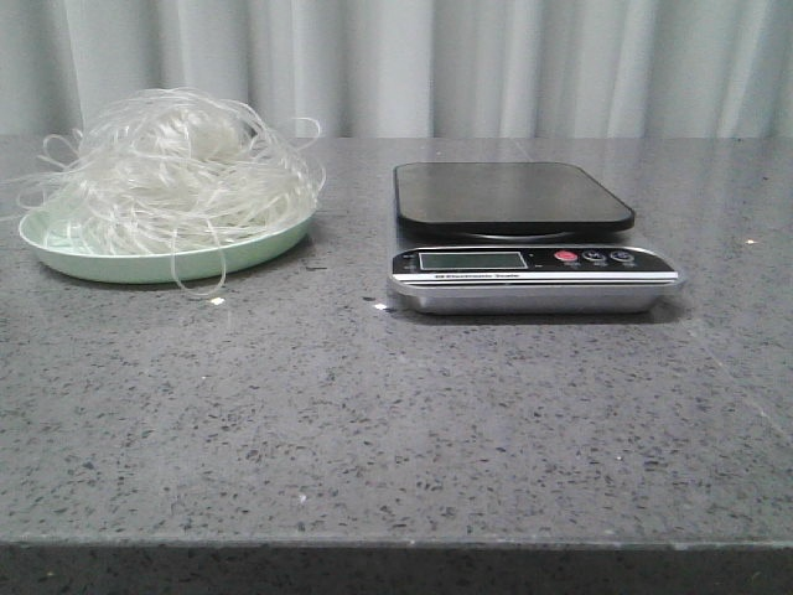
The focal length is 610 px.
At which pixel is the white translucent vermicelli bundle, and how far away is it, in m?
(169, 171), 0.343 m
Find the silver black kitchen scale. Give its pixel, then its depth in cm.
(504, 238), 34.3 cm
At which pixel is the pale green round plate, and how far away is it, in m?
(141, 246), 0.344 m
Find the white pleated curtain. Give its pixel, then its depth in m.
(366, 70), 0.804 m
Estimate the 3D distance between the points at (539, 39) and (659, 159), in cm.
23.7
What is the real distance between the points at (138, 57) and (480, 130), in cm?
44.3
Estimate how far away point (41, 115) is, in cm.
79.4
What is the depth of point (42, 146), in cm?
80.3
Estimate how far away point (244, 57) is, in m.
0.792
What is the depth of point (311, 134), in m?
0.763
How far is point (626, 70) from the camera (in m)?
0.730
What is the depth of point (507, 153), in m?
0.767
